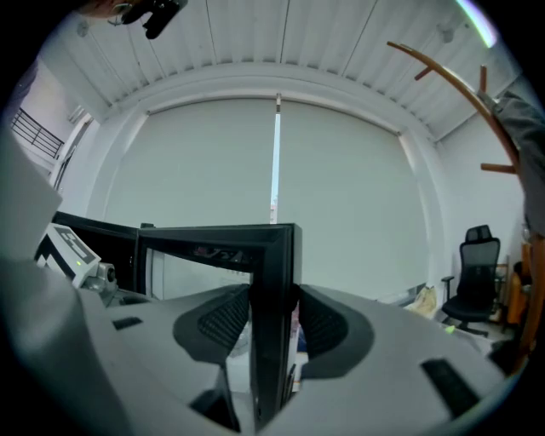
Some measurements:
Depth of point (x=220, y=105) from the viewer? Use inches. ~41.8 inches
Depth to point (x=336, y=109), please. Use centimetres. ~114.8 centimetres
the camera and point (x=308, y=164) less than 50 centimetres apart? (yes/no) no
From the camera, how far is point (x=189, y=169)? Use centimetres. ~88.2 centimetres
